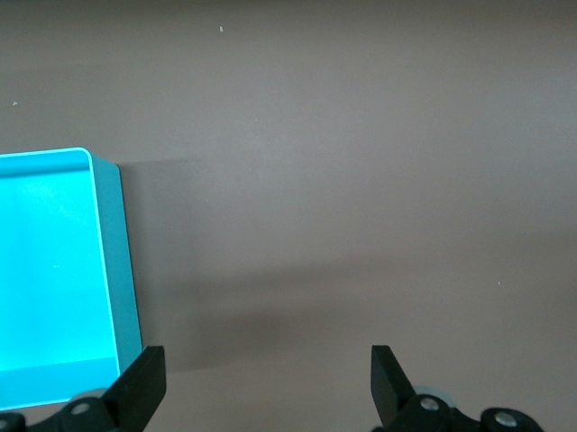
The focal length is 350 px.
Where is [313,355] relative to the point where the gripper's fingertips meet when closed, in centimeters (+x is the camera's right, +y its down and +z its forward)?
(4.6, 15.9, 40.2)

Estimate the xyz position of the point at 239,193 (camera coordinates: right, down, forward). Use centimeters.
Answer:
(-8.0, -4.0, 54.0)

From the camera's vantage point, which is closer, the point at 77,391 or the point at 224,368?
the point at 77,391

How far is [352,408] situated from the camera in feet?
1.891

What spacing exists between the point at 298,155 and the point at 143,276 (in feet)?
1.005

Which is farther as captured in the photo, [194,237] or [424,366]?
[424,366]

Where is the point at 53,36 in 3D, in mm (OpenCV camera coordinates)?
(-348, -270, 508)

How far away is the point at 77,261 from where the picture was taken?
535mm

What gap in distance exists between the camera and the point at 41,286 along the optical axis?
21.02 inches

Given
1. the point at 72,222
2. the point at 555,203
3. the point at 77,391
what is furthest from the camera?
the point at 555,203

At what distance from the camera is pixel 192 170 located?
0.534 meters

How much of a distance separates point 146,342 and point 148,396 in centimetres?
46.9

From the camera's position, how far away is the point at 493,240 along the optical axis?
56.9 cm

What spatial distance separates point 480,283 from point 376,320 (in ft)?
0.600

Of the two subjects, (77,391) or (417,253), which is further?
(417,253)

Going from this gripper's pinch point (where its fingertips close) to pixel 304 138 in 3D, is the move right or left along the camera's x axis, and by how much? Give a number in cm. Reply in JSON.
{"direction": "right", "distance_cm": 3.0}

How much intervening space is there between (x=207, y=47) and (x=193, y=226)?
0.272 metres

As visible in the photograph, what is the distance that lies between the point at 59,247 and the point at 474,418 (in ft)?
2.346

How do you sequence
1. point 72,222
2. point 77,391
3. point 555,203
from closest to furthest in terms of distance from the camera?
point 77,391
point 72,222
point 555,203

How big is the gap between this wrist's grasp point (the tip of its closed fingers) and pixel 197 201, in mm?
407

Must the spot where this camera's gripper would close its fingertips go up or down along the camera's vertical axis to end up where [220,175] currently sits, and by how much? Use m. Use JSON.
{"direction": "up", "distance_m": 0.131}

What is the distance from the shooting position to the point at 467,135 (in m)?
0.553

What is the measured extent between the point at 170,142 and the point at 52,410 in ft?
1.527

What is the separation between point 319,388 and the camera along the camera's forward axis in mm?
571

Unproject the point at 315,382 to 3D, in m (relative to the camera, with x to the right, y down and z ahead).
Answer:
(0.040, 0.266, 0.570)

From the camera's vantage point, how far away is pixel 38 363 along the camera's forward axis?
54.2cm

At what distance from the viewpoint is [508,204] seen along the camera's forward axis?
0.565 metres
